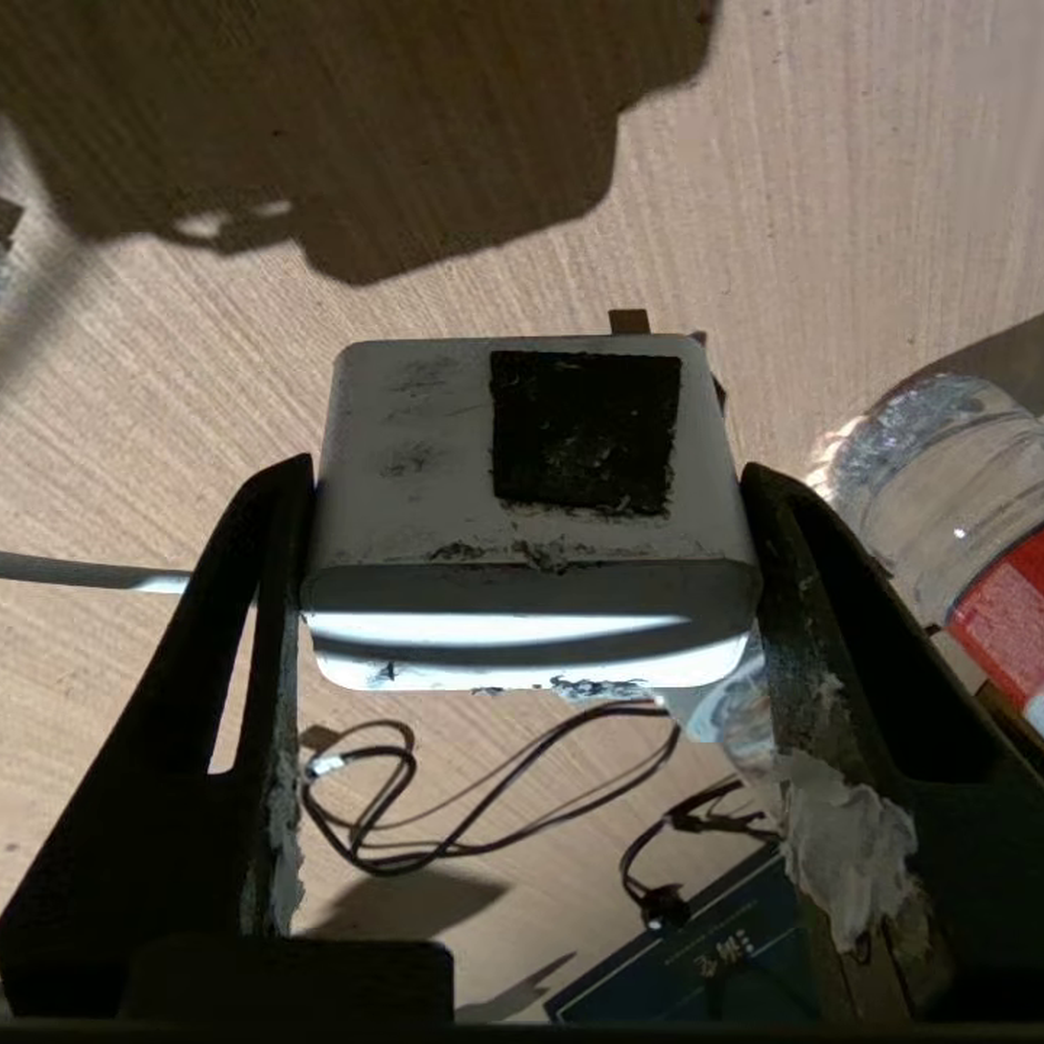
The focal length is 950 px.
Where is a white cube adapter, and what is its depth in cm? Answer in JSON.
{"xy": [532, 548], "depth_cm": 11.4}
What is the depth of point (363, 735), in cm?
30.2
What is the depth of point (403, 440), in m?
0.12
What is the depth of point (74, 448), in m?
0.18
